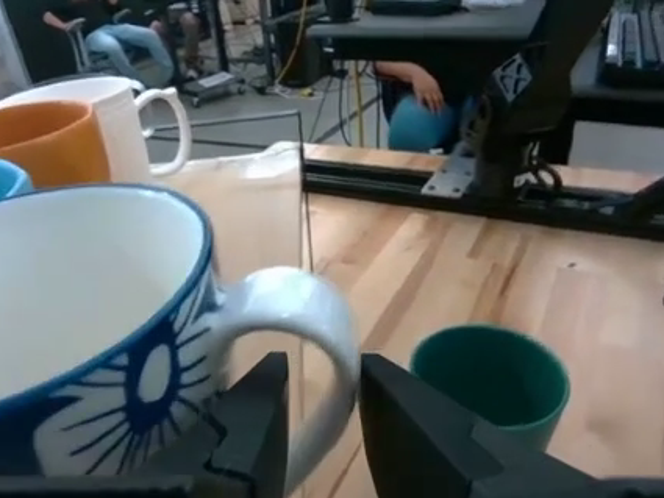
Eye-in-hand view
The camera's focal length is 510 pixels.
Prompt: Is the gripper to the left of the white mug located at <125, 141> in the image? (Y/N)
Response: N

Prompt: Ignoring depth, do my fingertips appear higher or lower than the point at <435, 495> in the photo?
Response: The fingertips are higher in the photo.

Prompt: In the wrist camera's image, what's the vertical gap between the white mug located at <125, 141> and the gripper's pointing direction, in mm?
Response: Go 33 millimetres up.

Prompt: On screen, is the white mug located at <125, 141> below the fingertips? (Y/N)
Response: N.

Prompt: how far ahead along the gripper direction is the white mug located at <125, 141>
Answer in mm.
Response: That'd be 229 millimetres.

